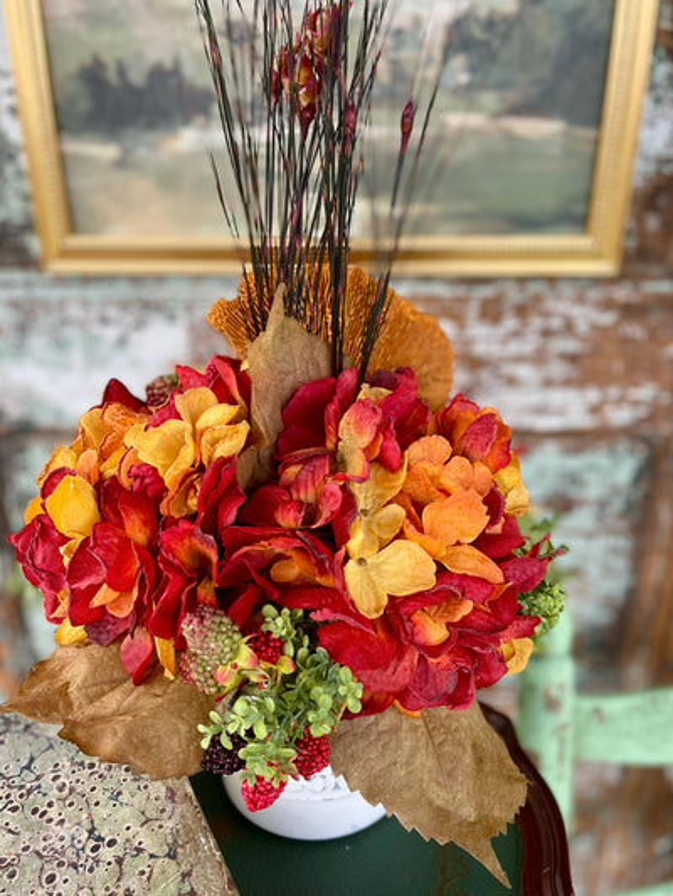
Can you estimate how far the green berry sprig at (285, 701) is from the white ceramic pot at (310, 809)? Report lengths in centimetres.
14.2 centimeters
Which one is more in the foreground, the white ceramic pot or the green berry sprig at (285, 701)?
the green berry sprig
